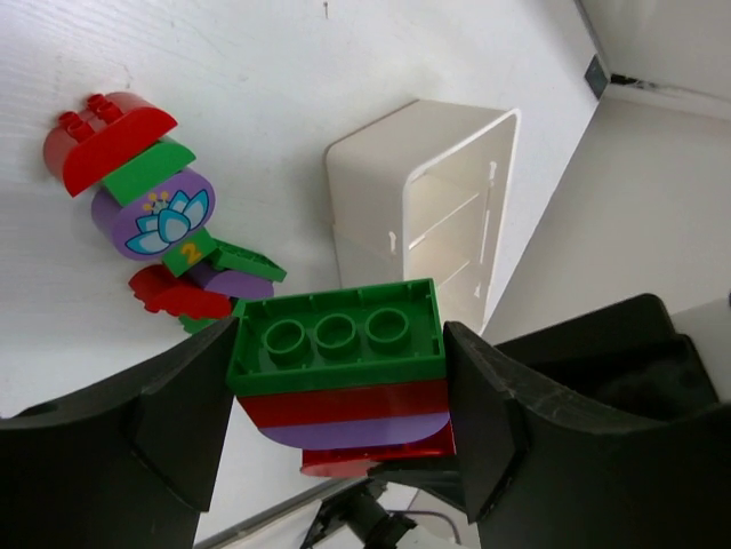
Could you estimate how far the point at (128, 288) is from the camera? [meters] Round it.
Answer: It's 0.29m away.
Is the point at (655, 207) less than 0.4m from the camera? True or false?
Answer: false
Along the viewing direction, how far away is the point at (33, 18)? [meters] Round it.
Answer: 0.20m from the camera.
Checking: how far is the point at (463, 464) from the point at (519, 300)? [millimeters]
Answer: That's roughly 830mm.
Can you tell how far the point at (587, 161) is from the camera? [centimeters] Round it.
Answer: It's roughly 83cm from the lens.
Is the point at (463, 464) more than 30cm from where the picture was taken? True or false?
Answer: false
